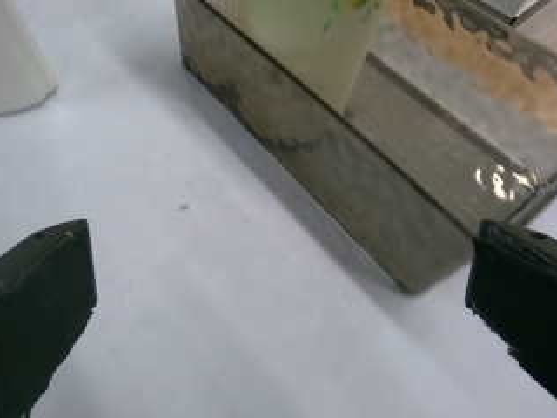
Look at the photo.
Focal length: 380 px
**Question:** What is the direct line distance between the surface at (178, 49) and the surface at (221, 300)? Reply in plain English.
**Answer:** 22.4 centimetres

**Question:** depth from camera for the surface at (326, 387)
Reply in plain English.
**Answer:** 20.4 centimetres.

**Question:** Answer this for the image: the surface at (300, 326) closer to the camera than the surface at (178, 49)? Return a boolean.
**Answer:** true

**Question:** What's the distance from my viewpoint to the surface at (120, 274)? Reply in plain English.
**Answer:** The camera is 21.9 centimetres from the surface at (120, 274).

